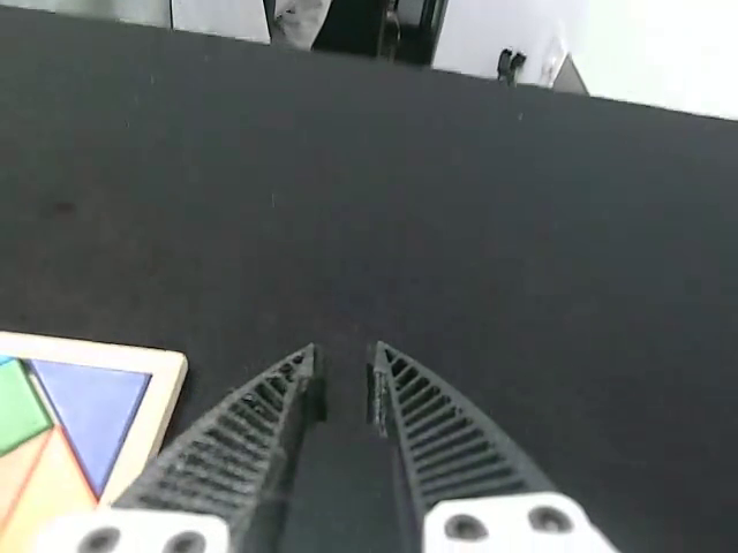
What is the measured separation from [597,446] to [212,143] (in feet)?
0.803

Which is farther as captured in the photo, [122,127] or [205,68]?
[205,68]

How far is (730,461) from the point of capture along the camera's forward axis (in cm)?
21.2

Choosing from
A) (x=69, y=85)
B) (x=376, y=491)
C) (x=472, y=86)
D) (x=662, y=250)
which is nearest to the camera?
(x=376, y=491)

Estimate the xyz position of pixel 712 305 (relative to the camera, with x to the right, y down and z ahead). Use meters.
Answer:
(0.176, 0.019, 0.264)

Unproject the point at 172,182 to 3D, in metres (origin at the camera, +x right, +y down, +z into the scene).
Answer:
(-0.099, -0.045, 0.274)

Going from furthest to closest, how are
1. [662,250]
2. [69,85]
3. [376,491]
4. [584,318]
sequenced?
[69,85] > [662,250] > [584,318] > [376,491]

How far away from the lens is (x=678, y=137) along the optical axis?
352mm

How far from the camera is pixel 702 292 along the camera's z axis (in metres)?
0.269

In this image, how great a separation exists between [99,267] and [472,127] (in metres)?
0.230

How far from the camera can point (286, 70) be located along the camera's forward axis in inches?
13.81

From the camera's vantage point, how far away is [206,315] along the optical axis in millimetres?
226

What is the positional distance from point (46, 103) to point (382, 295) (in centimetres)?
23.1

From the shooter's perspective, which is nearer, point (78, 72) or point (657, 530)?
point (657, 530)

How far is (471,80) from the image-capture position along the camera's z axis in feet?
1.206

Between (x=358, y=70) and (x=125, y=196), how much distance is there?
0.180 m

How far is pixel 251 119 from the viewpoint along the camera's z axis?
1.033 ft

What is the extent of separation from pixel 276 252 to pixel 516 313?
118 mm

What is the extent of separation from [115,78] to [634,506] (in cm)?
35.5

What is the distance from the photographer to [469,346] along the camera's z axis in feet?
0.763

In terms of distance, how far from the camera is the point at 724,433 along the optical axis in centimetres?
21.9

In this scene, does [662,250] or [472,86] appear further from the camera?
[472,86]

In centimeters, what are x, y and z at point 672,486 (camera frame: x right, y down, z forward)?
(12.0, 8.5, 20.3)
